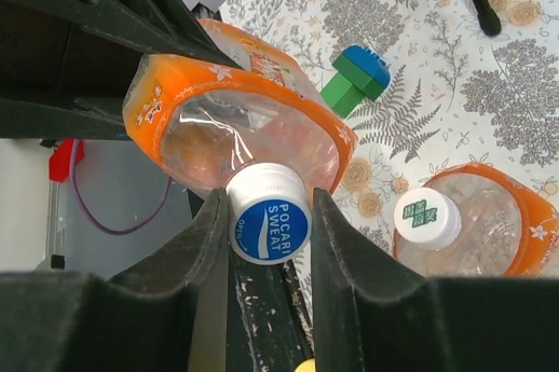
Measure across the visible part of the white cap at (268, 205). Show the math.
Actual size ≈ 3.4 cm
Endpoints: (265, 162), (273, 263)
Size in pixels = sqrt((273 - 265)^2 + (263 - 162)^2) = 101 px
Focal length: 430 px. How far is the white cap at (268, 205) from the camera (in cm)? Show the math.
Depth = focal length * actual size / size in pixels = 430 * 3.4 / 101 = 14.5 cm
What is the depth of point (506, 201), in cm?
23.6
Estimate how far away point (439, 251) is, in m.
0.228
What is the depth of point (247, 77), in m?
0.182
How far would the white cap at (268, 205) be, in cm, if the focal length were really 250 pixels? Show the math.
Depth = focal length * actual size / size in pixels = 250 * 3.4 / 101 = 8.4 cm
